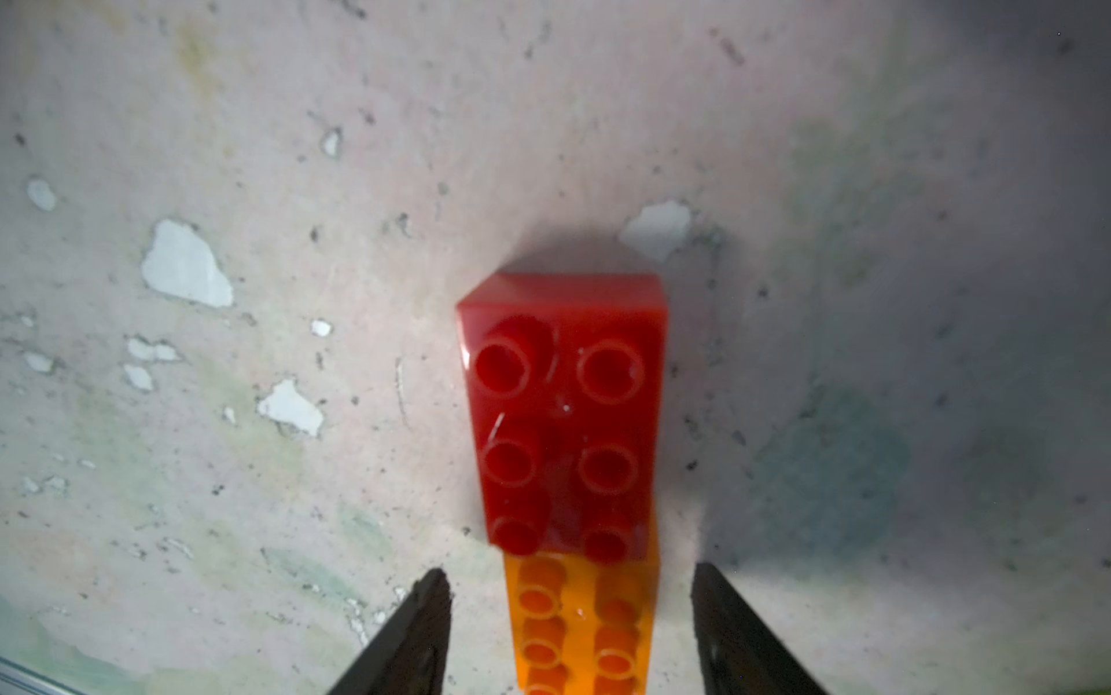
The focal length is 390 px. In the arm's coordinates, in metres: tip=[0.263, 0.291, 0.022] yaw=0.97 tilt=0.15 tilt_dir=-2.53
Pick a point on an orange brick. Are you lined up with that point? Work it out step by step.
Orange brick: pixel (577, 626)
Going straight down, the gripper lands at: (563, 581)
Offset right in the picture ≈ 0.004 m
Offset up in the picture ≈ 0.001 m
Picture right, in the arm's axes = (cos(yaw), sin(yaw)) = (cos(0.97), sin(0.97)) = (0.565, 0.825)
Picture up, in the arm's axes = (-sin(yaw), cos(yaw)) = (-0.825, 0.565)
Move = offset right × picture right + offset up × picture up = 0.004 × (0.565, 0.825) + 0.001 × (-0.825, 0.565) = (0.001, 0.004) m
Target = tip + move = (0.263, 0.291) + (0.001, 0.004) = (0.264, 0.295) m
Distance to move = √(0.001² + 0.004²) = 0.004 m
Lined up (within 0.02 m)? 0.004 < 0.02, so yes
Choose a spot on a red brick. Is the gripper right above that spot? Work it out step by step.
Red brick: pixel (565, 409)
Going straight down, the gripper lands at: (563, 581)
Offset right in the picture ≈ 0.002 m
Offset up in the picture ≈ 0.052 m
Picture right, in the arm's axes = (cos(yaw), sin(yaw)) = (cos(0.97), sin(0.97)) = (0.565, 0.825)
Picture up, in the arm's axes = (-sin(yaw), cos(yaw)) = (-0.825, 0.565)
Move = offset right × picture right + offset up × picture up = 0.002 × (0.565, 0.825) + 0.052 × (-0.825, 0.565) = (-0.042, 0.031) m
Target = tip + move = (0.263, 0.291) + (-0.042, 0.031) = (0.221, 0.322) m
Distance to move = √((-0.042)² + 0.031²) = 0.052 m
Lined up (within 0.02 m)? 0.052 ≥ 0.02, so no
